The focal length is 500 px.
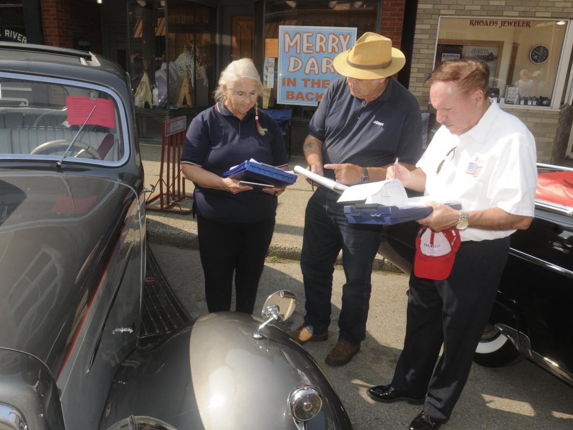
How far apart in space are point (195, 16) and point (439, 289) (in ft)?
25.3

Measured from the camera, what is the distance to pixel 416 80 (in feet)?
25.8

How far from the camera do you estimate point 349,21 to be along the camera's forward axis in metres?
7.93

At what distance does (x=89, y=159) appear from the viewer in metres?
2.62

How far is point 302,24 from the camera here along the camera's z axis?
8.10 m

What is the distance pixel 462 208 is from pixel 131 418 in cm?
164

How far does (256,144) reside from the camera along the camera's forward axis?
290 centimetres

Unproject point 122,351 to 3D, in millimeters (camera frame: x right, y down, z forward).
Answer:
(-713, 592, 2141)

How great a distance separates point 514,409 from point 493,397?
0.44 feet

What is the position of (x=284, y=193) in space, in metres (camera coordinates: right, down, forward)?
(-0.03, -0.30, 6.90)

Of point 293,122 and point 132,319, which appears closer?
point 132,319

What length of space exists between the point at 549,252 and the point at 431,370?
36.4 inches

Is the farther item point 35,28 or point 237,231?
point 35,28

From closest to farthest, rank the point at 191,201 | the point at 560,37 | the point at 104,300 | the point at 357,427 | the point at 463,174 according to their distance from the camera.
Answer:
1. the point at 104,300
2. the point at 463,174
3. the point at 357,427
4. the point at 191,201
5. the point at 560,37

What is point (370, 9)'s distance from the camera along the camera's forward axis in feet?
25.6

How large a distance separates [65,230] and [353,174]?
5.44ft

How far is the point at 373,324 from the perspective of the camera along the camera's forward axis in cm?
395

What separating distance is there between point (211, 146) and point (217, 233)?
520 millimetres

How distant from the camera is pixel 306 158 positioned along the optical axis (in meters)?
3.34

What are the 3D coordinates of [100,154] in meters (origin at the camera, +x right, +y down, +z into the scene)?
(-1.05, -0.35, 2.78)

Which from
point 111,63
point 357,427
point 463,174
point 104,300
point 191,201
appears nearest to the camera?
point 104,300

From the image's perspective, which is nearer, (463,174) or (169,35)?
(463,174)

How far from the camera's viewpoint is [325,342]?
3660 mm
